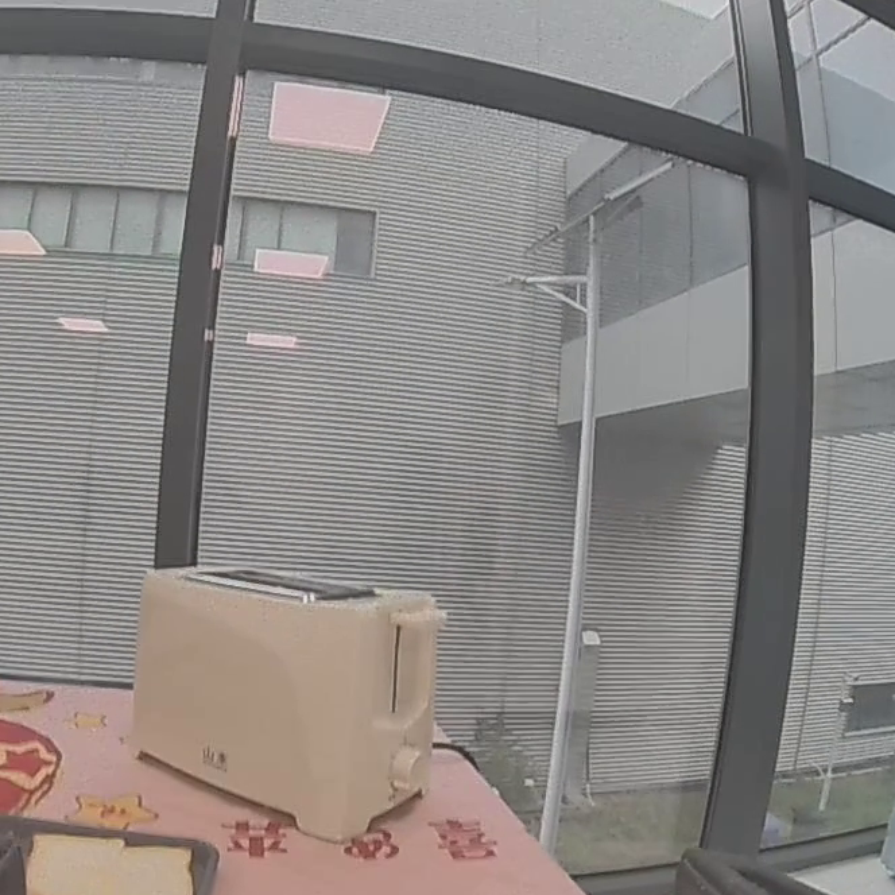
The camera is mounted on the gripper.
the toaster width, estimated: 16 cm
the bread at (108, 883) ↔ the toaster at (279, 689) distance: 17 cm
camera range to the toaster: 48 cm
